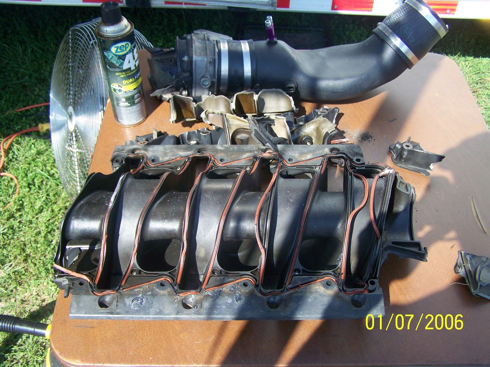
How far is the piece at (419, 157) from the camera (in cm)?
101.3
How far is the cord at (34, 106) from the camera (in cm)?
219.1
